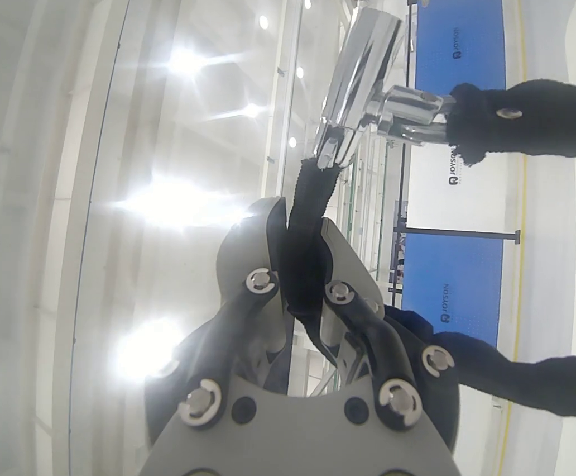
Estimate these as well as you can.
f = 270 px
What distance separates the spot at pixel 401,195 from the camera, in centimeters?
That's 298.7 cm.

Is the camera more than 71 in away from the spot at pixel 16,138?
yes

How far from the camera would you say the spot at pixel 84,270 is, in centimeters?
About 325.7 cm from the camera.

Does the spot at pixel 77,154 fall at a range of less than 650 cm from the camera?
yes

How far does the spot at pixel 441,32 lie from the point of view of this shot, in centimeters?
It's 269.2 cm away.

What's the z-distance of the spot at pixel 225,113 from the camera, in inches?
Estimated at 167.5 in.

